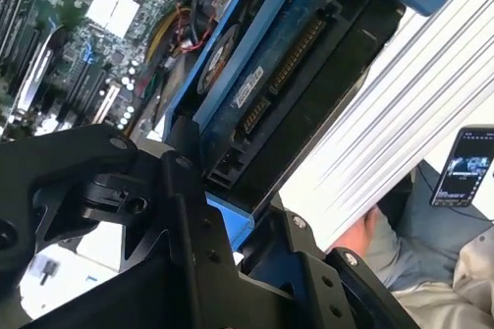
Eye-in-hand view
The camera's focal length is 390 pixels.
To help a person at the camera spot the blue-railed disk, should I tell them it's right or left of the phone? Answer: Left.
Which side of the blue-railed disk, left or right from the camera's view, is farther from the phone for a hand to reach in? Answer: Left.
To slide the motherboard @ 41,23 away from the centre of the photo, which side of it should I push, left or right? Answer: Right.
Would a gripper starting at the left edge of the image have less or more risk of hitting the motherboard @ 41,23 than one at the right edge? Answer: More.
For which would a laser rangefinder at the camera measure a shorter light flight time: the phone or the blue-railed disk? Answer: The blue-railed disk.
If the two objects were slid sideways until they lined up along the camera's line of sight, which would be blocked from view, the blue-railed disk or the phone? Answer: The phone.
